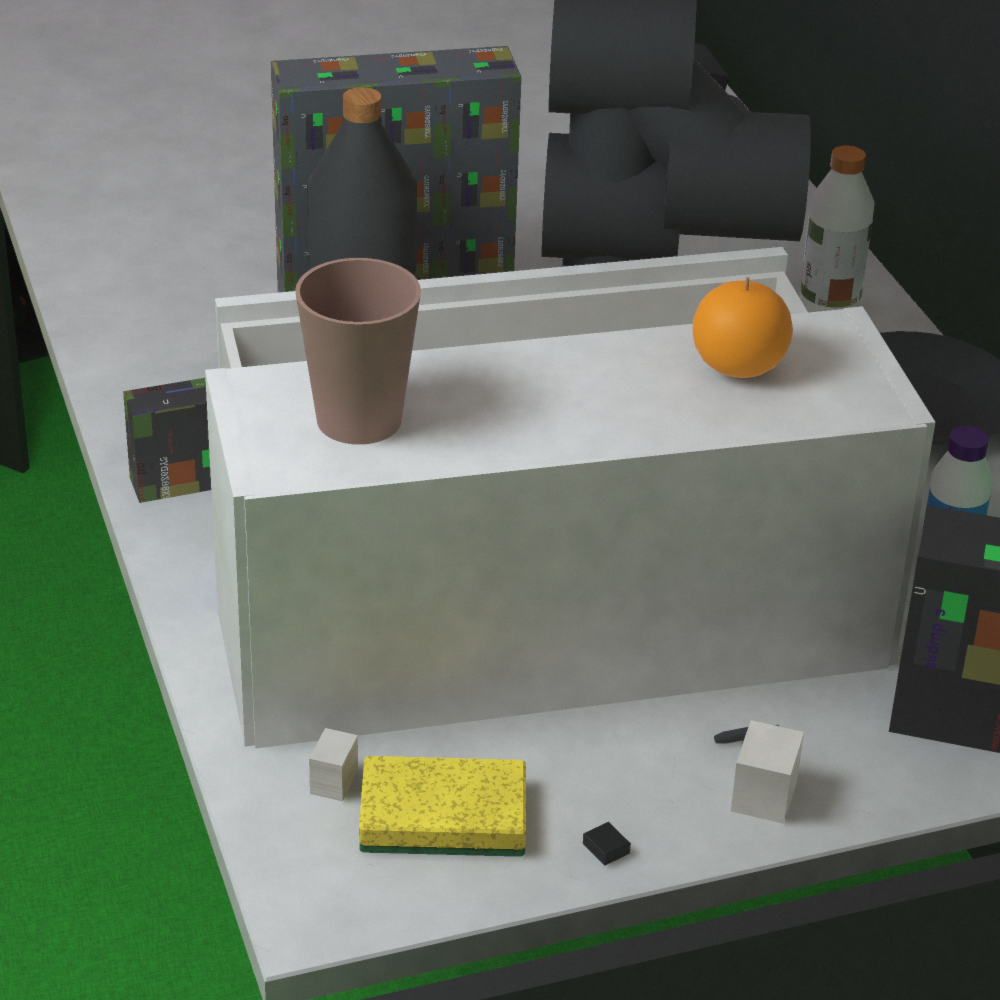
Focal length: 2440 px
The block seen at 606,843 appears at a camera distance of 169 centimeters.
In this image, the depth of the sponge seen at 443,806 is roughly 169 centimeters.
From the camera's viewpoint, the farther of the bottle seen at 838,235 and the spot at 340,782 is the bottle seen at 838,235.
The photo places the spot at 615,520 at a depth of 172 centimeters.
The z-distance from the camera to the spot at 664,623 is 179 centimeters.
